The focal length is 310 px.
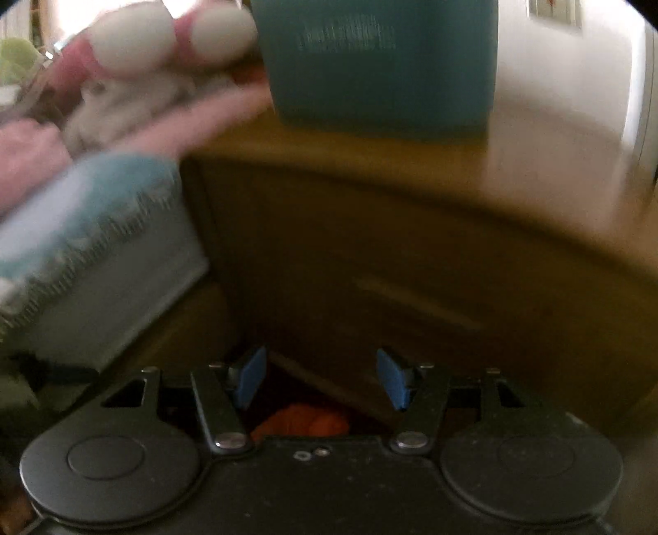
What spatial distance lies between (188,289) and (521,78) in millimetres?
596

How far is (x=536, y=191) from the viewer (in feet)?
0.50

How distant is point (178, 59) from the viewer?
30.6cm

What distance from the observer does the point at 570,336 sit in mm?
167

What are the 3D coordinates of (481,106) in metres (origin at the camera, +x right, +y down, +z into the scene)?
(0.119, -0.138, 0.188)

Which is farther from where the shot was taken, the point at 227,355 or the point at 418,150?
the point at 227,355

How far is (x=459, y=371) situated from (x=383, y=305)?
3.88 inches

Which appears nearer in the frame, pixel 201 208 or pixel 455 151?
pixel 455 151

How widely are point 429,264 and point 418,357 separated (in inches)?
4.47

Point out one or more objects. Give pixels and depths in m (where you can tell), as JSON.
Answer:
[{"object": "brown wooden nightstand", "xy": [370, 255], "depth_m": 0.234}, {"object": "white wall", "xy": [567, 103]}, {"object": "teal trash bin", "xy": [382, 61], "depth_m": 0.168}]

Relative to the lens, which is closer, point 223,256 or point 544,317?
point 544,317

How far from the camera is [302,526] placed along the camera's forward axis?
0.117 ft

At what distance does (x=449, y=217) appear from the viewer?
0.570 feet

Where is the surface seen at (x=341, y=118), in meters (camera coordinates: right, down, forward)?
(0.010, -0.132, 0.219)

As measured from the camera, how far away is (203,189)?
0.972 ft

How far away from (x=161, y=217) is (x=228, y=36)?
30.6 centimetres

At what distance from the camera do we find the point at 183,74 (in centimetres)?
34.2

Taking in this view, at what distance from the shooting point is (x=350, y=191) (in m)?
0.20
